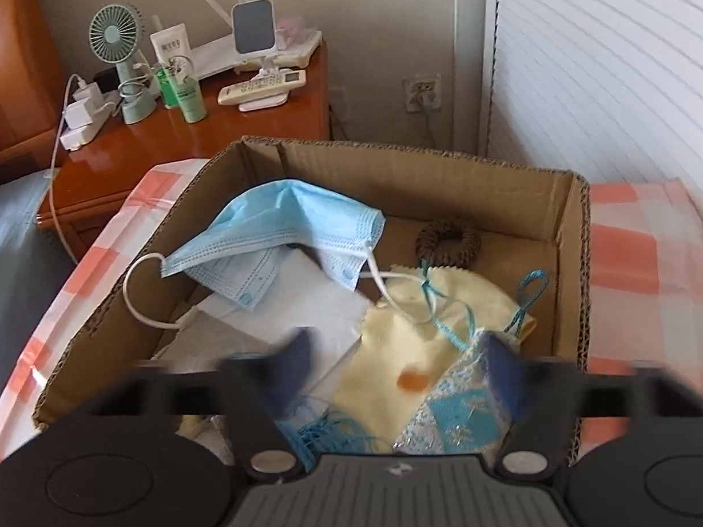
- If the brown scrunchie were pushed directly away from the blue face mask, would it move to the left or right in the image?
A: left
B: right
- B
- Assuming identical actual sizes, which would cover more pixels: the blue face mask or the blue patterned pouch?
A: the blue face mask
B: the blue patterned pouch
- B
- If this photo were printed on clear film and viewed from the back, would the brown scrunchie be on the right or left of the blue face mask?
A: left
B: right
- A
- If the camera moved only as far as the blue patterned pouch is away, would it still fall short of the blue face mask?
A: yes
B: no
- A
